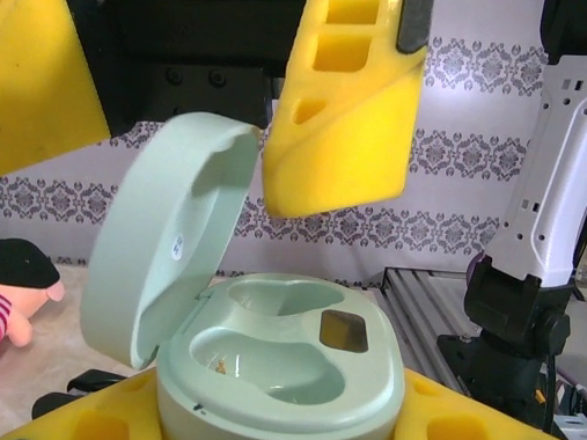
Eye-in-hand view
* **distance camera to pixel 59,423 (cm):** 6
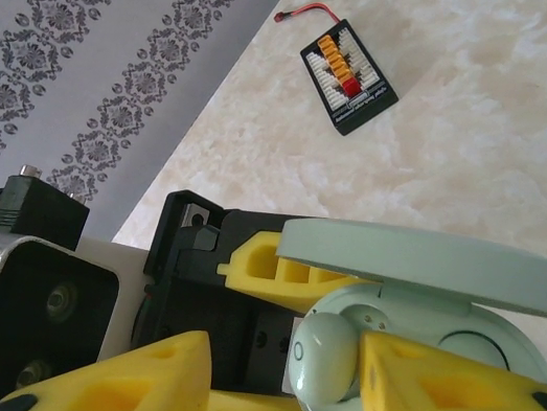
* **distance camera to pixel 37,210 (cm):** 11
